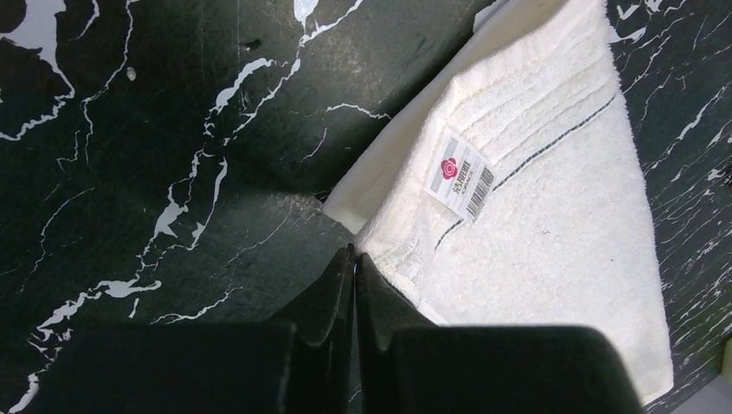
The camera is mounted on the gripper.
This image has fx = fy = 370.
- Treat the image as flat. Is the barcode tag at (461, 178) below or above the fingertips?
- In the image, the barcode tag at (461, 178) is above the fingertips.
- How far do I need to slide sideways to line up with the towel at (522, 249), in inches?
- Roughly 4.2in right.
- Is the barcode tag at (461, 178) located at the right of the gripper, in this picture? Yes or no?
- yes
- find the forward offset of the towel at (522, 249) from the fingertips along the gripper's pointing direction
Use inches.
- It's 2.1in.
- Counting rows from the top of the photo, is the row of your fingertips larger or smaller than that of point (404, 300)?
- The row number is smaller for the fingertips.
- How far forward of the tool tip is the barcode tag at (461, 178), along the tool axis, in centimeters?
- Still 4.4cm.
